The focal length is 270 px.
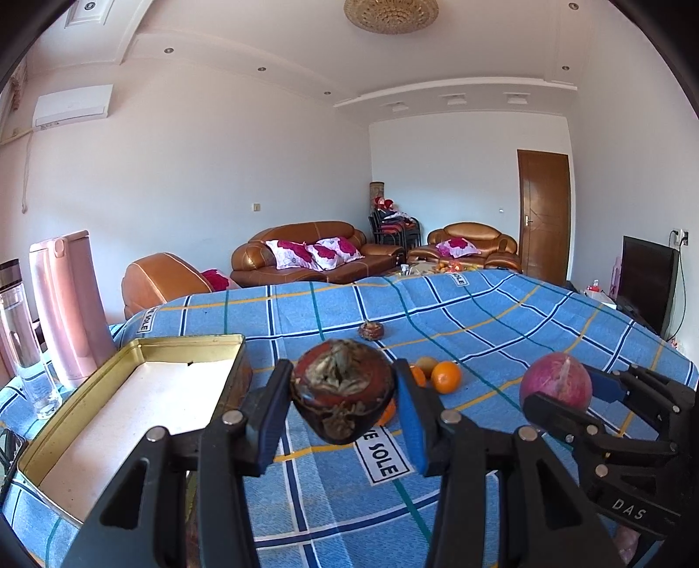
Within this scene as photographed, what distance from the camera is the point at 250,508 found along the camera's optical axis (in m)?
0.143

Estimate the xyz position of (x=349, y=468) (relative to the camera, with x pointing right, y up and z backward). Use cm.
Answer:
(0.6, -13.7, -18.6)

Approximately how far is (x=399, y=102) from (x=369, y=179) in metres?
1.552

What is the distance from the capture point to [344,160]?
385.8 cm

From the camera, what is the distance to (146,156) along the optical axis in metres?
1.667

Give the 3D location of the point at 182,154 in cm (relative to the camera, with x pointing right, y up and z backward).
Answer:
(-153.2, 139.6, -196.0)

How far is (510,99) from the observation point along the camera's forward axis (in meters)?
2.455

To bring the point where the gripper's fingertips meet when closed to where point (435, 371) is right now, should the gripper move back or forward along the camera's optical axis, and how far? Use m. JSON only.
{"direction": "forward", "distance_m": 0.141}

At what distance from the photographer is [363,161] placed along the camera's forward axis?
4259mm

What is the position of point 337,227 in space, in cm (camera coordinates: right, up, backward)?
(-6.1, 97.5, -355.7)

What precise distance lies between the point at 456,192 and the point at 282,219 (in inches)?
107.47

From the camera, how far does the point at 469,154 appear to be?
3.457 m

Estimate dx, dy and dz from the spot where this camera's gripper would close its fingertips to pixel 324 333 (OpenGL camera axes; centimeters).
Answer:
(-2.7, -2.0, -29.6)

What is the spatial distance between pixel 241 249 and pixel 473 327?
259.4cm

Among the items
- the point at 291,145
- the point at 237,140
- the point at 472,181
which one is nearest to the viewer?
the point at 237,140

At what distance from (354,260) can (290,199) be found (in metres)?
1.134

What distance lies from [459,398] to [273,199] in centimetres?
315.0

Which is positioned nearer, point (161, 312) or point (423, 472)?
point (423, 472)

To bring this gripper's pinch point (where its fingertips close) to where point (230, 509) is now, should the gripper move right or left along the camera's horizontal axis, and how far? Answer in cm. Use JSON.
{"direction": "left", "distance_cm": 2.4}

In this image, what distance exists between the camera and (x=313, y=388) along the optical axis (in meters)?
0.097

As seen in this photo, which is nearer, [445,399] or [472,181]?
[445,399]

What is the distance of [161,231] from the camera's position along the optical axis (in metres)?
1.994

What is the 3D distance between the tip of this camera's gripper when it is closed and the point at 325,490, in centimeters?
11.3

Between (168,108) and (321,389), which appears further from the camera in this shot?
(168,108)

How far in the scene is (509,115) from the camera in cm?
282.6

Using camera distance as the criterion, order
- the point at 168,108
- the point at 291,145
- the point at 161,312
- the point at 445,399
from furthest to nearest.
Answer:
the point at 291,145 → the point at 168,108 → the point at 161,312 → the point at 445,399

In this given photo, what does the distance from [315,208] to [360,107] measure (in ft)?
6.506
